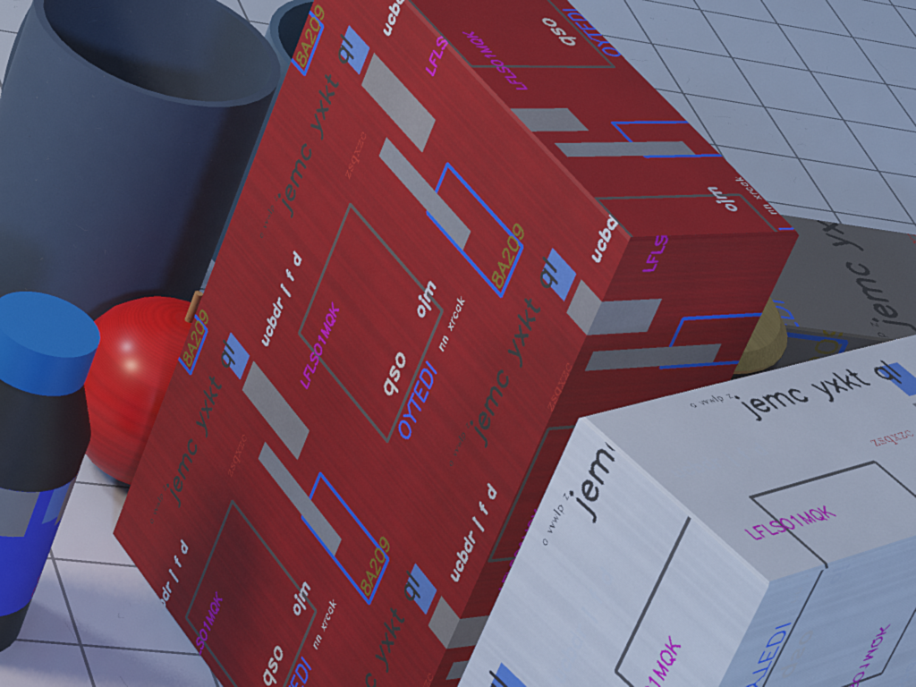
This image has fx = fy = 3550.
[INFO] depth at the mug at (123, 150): 1.07m.
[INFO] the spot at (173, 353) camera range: 1.06m.
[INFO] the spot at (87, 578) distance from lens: 1.04m.
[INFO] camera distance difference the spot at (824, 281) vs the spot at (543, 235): 0.31m.
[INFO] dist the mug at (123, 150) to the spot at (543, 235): 0.21m.
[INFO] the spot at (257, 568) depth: 1.01m.
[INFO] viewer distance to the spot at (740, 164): 1.43m.
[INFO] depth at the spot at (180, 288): 1.11m.
